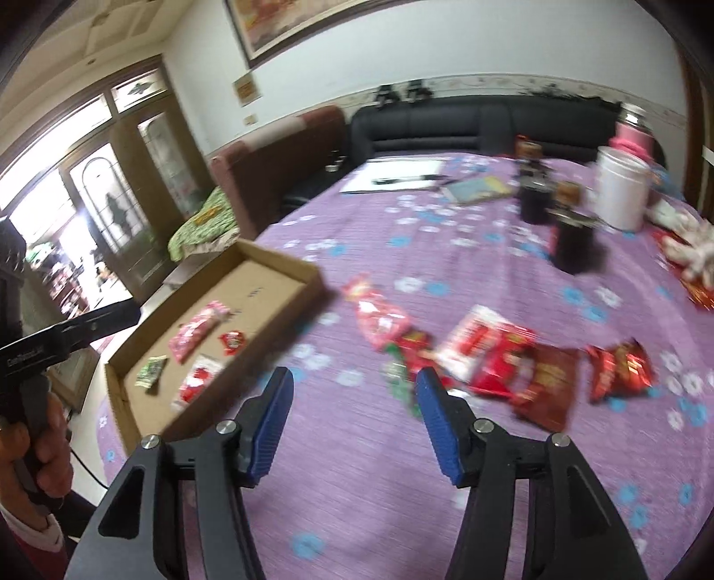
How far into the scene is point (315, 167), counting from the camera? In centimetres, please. 152.3 cm
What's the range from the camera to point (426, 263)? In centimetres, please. 30.8 cm
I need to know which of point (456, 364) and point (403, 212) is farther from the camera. Point (403, 212)
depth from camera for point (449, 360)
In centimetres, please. 20.6 cm
